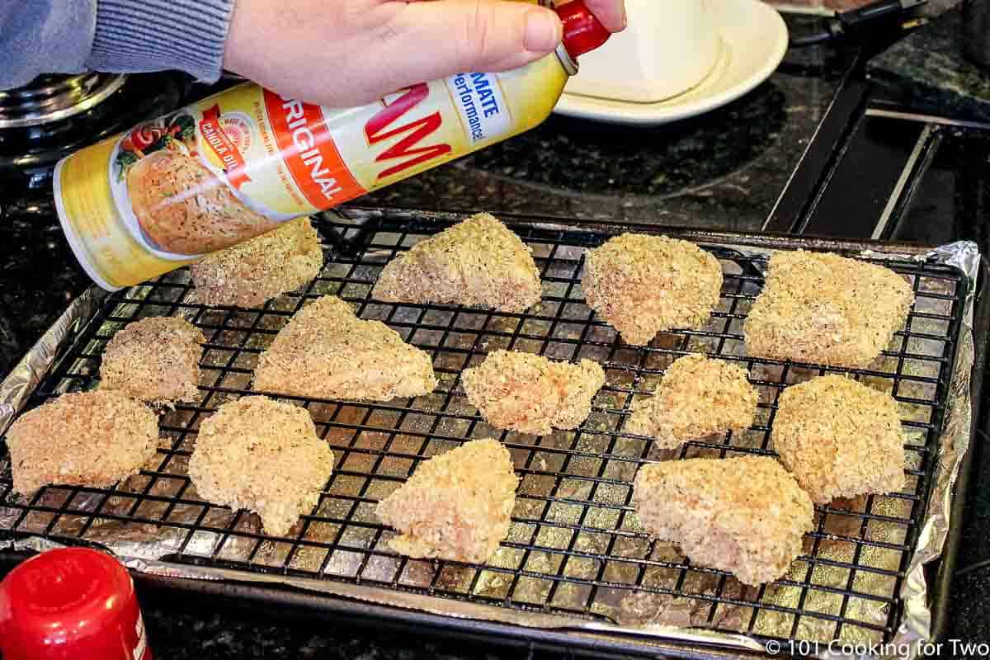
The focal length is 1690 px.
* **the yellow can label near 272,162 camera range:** 23 in
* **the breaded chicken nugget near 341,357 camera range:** 25 in
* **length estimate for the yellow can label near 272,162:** 7 in
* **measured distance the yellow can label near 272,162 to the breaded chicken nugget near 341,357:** 3 in
